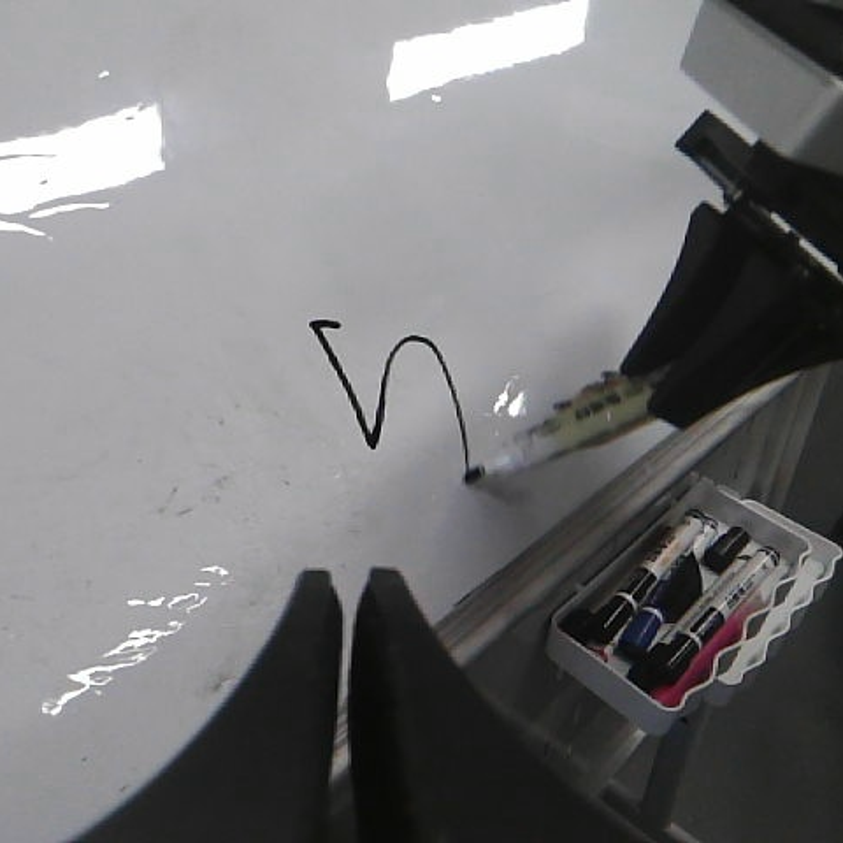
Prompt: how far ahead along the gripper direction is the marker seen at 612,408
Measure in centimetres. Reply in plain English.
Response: Estimated 21.2 centimeters.

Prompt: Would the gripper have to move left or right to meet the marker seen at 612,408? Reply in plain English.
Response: Right!

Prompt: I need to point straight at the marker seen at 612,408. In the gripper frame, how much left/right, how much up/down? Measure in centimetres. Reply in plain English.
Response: Move the gripper 10.5 centimeters to the right and 5.3 centimeters down.

